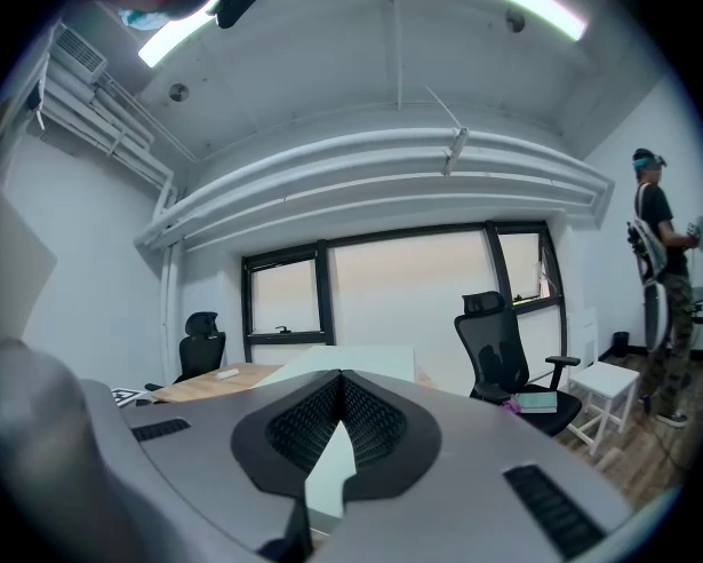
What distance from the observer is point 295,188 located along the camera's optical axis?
1067 millimetres

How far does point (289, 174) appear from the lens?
100.0 cm

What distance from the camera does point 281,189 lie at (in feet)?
3.448

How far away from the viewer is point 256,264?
5.188 feet

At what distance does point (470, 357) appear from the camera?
90.9cm

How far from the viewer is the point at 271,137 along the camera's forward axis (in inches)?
53.42

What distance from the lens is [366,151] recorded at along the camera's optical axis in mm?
856

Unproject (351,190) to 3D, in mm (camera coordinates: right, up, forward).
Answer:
(3, 685, 1218)

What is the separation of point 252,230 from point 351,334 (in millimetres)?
1266

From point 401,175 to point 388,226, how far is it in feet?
1.366

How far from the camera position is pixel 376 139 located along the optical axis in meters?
0.795

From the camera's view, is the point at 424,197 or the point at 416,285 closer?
the point at 424,197

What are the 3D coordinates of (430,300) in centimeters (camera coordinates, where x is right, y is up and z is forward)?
(66.9, -15.9, 139.9)

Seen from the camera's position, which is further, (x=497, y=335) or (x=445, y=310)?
(x=445, y=310)

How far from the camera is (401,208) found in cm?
124.7

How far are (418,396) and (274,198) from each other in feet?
4.460

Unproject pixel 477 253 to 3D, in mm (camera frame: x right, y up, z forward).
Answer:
(1167, 259, 1410)

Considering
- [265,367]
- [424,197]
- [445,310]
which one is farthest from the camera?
[445,310]

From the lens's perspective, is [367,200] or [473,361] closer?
[473,361]

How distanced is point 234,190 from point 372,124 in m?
1.261

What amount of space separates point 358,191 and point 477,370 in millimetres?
1457

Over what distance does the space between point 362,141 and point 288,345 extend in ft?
5.294

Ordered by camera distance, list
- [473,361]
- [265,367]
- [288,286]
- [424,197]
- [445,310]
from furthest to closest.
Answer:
[288,286] > [445,310] > [424,197] > [265,367] > [473,361]
